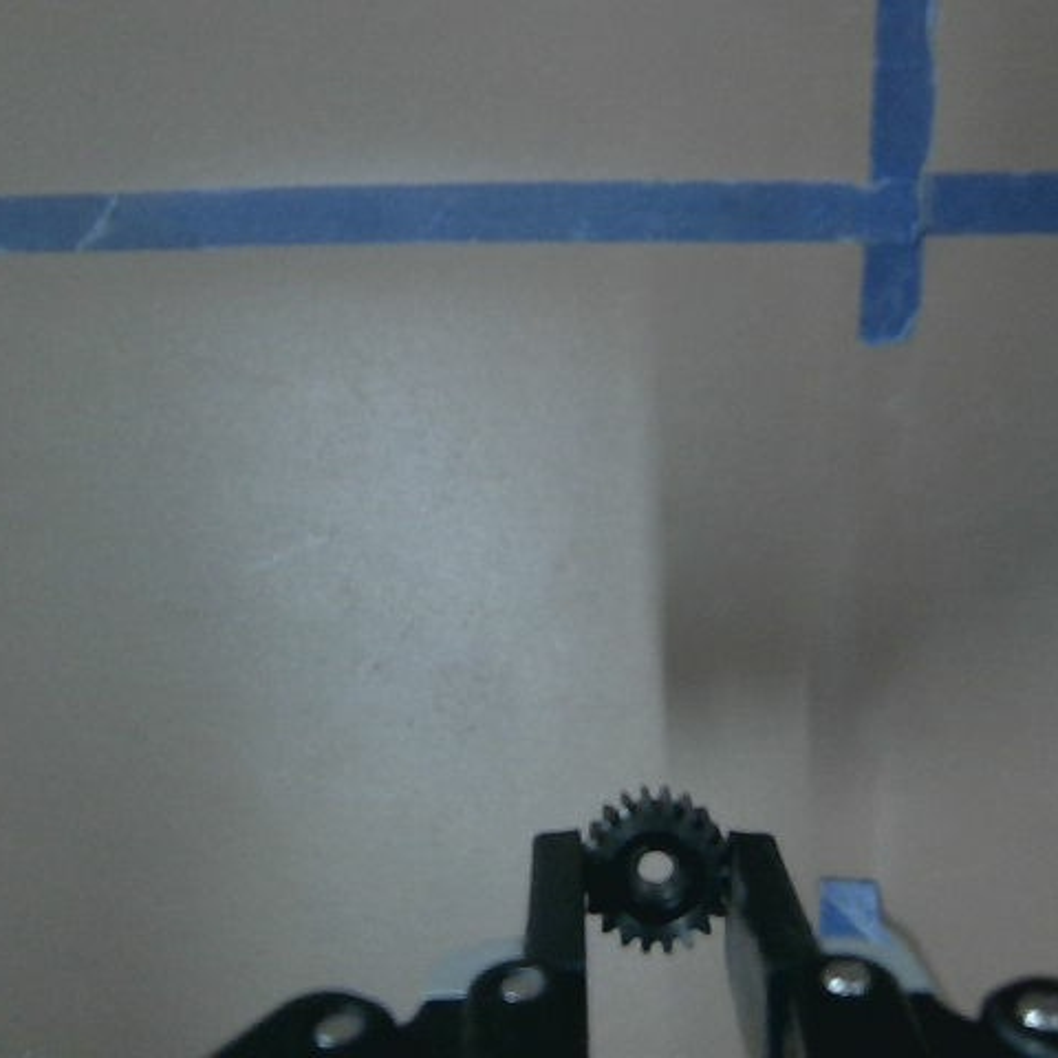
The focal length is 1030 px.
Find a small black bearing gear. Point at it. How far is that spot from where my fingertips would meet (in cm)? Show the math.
Where the fingertips would meet: at (652, 898), depth ≈ 16.0 cm
Small black bearing gear: at (657, 858), depth ≈ 16.7 cm
Ahead = object depth - fingertip depth = 16.7 - 16.0 = 0.7 cm
Right of the fingertips ≈ 0.1 cm
Down from the fingertips ≈ -0.4 cm
Total distance = √(ahead² + right² + down²) = √(0.7² + 0.1² + (-0.4)²) = 0.8 cm
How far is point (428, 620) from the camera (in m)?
0.194
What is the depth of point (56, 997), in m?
0.223
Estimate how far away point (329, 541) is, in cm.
19.3
